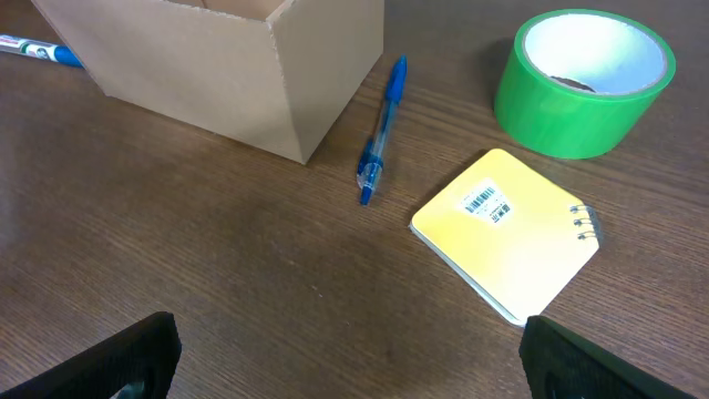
Distance to pixel <707, 183> exceeds distance to pixel <88, 365> by how much? A rough figure will do. Tell me briefly.
Close to 6 inches.
Give me the range from the camera to pixel <201, 220>. A rough figure will do. Tell me briefly.
Roughly 9 inches.
Taking depth into account, what's the distance between pixel <88, 365> and pixel <297, 253>? A rough figure will do. Tell me briefly.
roughly 6 inches
